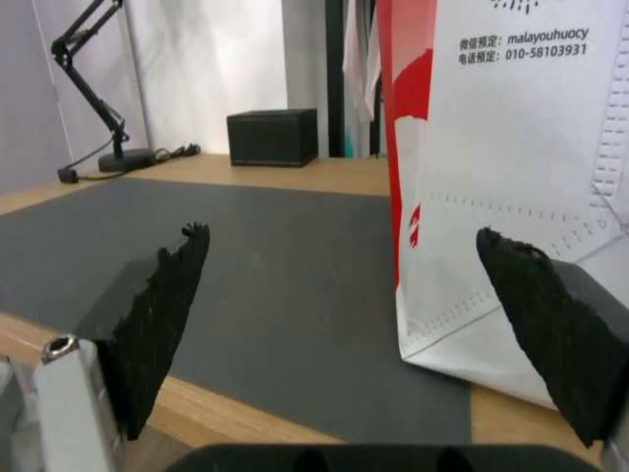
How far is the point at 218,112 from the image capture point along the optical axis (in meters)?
0.964

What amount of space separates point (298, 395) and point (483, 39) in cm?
20.7

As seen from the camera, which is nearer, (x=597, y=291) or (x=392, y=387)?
(x=597, y=291)

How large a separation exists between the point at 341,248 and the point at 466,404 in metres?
0.217

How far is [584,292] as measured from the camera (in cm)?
8.2

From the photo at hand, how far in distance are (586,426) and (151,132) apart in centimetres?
123.6

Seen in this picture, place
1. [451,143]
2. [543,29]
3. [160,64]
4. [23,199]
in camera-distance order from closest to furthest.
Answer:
[543,29], [451,143], [23,199], [160,64]

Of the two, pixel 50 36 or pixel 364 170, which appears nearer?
pixel 364 170

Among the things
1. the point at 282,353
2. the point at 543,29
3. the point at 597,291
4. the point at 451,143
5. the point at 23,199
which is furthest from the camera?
the point at 23,199

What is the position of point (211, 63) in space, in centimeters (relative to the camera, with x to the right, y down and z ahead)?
(-30.7, -37.4, 93.0)

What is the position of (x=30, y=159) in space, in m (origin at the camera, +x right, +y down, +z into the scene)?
(-0.966, -0.187, 1.062)

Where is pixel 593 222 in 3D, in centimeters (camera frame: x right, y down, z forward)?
(14.6, -0.4, 16.6)

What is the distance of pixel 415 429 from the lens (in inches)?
7.94

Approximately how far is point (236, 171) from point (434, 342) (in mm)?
643

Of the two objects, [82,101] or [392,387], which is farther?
[82,101]

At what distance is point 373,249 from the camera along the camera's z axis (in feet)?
1.301

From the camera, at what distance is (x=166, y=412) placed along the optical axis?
9.09 inches

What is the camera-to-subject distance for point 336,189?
0.608 meters

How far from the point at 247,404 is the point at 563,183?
22.0cm

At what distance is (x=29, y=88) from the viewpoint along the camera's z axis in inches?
41.96

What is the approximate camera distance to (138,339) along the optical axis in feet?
0.263

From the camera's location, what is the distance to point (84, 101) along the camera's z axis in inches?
44.47

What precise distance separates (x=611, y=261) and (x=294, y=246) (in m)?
0.312
